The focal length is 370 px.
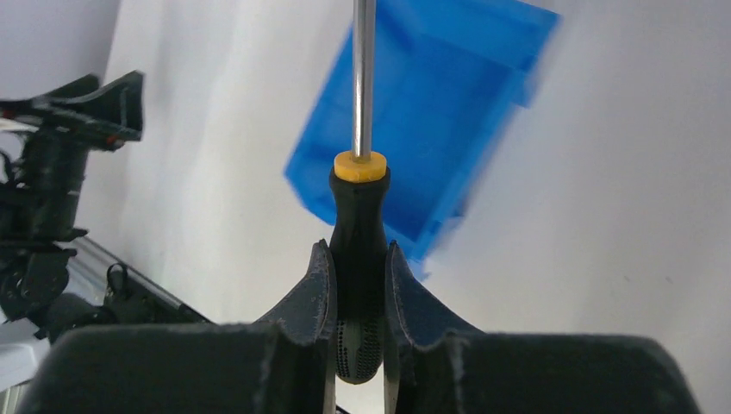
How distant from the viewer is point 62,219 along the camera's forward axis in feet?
1.360

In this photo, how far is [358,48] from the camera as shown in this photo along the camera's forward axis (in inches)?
4.05

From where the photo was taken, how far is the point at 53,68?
624mm

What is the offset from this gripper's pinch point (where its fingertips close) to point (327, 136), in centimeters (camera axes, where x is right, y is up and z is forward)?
(-3.8, 8.4, 20.8)

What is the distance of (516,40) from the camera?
0.967 ft

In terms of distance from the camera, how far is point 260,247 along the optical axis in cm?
49.6

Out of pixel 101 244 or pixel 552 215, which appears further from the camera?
pixel 101 244

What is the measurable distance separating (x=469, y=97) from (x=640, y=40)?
15.1 centimetres

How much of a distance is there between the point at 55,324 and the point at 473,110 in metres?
0.547

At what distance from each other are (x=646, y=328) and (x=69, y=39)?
90.4 centimetres

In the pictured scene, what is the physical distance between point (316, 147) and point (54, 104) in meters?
0.280

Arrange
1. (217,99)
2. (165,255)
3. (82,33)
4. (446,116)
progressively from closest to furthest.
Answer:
(446,116) < (217,99) < (165,255) < (82,33)

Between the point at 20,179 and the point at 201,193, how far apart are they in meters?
0.196

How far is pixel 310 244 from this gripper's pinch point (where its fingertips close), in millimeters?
324

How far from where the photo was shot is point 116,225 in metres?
0.621

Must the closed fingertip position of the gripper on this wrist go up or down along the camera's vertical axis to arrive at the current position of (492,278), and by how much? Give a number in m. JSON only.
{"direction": "down", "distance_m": 0.055}

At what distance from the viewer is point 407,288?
9.6cm

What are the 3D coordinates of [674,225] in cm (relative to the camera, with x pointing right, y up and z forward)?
(26.1, -1.6, 31.4)

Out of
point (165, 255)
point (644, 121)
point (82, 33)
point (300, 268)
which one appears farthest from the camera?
point (82, 33)

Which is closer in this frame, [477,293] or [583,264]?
[583,264]

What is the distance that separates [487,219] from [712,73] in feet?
0.710

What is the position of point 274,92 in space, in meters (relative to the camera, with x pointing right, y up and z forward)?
(-0.123, 0.150, 0.485)

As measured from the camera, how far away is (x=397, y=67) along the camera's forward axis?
1.302 ft

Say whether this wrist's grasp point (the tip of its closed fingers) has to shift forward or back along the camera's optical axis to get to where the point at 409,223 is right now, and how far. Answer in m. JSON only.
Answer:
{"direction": "forward", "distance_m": 0.254}

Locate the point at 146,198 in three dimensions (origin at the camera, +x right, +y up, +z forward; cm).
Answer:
(-35.4, 1.3, 58.9)

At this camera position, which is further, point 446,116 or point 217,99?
point 217,99

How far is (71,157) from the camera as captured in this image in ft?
1.338
